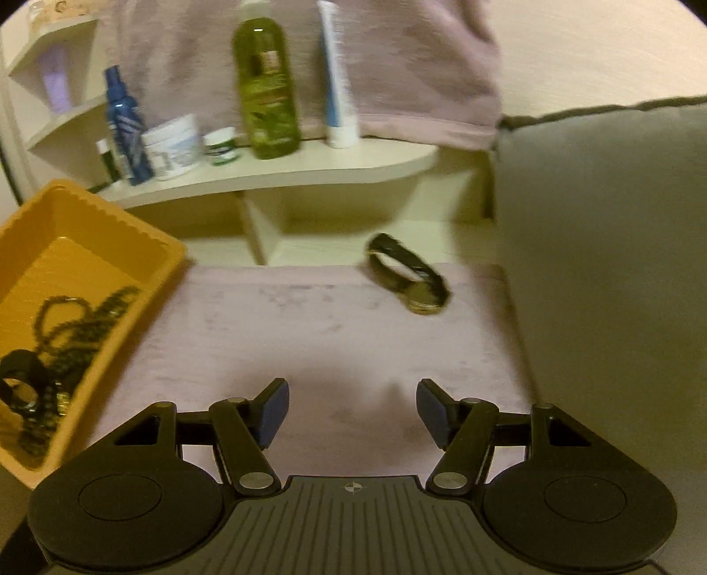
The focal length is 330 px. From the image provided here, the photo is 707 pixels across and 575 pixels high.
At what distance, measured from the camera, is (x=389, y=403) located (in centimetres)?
20.3

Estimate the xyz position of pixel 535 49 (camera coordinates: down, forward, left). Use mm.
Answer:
(-260, 221, -187)

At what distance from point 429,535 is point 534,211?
0.212 metres

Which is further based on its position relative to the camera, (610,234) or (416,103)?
(416,103)

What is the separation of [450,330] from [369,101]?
0.218 m

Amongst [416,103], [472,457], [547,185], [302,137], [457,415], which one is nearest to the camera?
[472,457]

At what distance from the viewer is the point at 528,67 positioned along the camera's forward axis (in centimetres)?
23.7

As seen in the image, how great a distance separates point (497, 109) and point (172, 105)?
343 mm

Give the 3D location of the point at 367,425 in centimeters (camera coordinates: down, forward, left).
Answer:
(7.5, 19.3, -0.9)

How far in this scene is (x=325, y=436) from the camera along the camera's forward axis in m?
0.191

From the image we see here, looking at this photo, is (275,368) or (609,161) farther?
(275,368)

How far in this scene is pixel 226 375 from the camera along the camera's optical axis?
0.229m

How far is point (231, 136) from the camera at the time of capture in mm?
280

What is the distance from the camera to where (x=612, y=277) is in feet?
0.406

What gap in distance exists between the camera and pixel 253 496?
52mm

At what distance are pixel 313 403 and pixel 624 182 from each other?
226mm

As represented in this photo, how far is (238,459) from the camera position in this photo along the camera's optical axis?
6.2 centimetres

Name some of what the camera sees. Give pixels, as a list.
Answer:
- watch (408,274)
